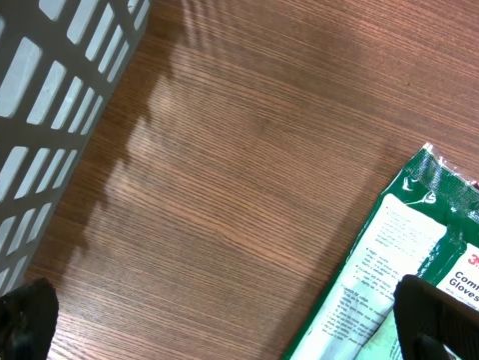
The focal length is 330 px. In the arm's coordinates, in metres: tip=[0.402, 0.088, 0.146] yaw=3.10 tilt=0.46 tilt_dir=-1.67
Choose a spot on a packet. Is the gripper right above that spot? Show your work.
Packet: pixel (443, 234)
Spot straight below the gripper: (220, 225)
Offset right in the picture ≈ 0.170 m
Offset up in the picture ≈ -0.005 m
Picture right, in the arm's axes = (cos(yaw), sin(yaw)) = (cos(3.10), sin(3.10)) = (-0.999, 0.042)
Picture up, in the arm's axes = (-sin(yaw), cos(yaw)) = (-0.042, -0.999)
Move = offset right × picture right + offset up × picture up = 0.170 × (-0.999, 0.042) + (-0.005) × (-0.042, -0.999) = (-0.170, 0.012) m
New position = tip + move = (0.402, 0.088) + (-0.170, 0.012) = (0.232, 0.100) m
Distance to move = √((-0.170)² + 0.012²) = 0.170 m
Lined up (within 0.02 m)? 0.170 ≥ 0.02, so no
